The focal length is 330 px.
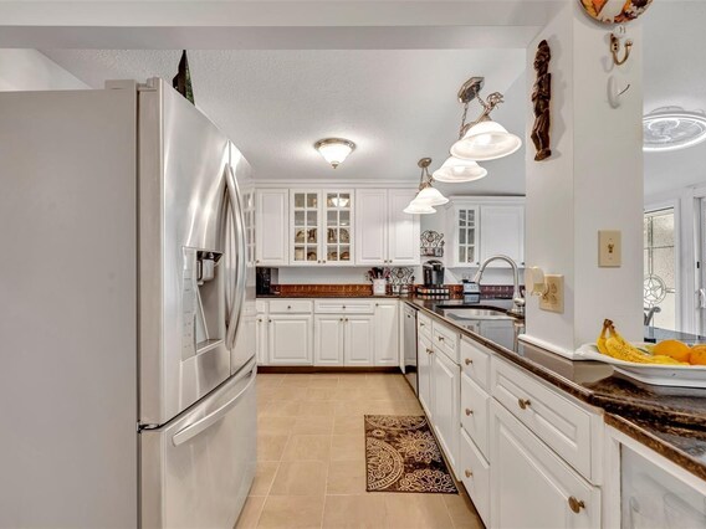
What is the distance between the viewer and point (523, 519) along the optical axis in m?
1.06

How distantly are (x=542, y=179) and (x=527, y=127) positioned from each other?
0.82 ft

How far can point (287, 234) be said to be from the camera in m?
4.11

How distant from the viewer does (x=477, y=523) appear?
155 cm

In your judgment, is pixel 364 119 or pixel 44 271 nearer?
pixel 44 271

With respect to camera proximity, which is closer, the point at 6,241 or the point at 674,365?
the point at 674,365

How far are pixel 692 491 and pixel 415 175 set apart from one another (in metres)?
3.60

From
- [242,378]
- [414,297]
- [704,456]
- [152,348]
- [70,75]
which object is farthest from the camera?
[414,297]

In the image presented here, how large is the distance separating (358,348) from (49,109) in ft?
10.9

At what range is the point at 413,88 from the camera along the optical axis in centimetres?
200

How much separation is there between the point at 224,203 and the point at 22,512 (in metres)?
1.14

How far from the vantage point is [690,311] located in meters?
3.76

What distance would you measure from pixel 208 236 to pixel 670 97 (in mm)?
2845

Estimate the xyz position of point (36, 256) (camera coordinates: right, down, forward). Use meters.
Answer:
(-0.96, -0.02, 1.01)

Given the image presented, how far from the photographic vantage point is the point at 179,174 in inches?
40.8

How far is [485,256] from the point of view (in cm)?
439

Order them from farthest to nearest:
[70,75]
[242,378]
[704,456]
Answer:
[70,75], [242,378], [704,456]

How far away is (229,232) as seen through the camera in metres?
1.31

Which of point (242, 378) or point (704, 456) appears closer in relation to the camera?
point (704, 456)

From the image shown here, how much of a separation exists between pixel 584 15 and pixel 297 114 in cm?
172

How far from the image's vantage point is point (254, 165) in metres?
3.55

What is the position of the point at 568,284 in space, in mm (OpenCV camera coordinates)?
(724, 69, 1101)

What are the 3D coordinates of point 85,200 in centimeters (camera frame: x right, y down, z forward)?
(-81, -19, 100)
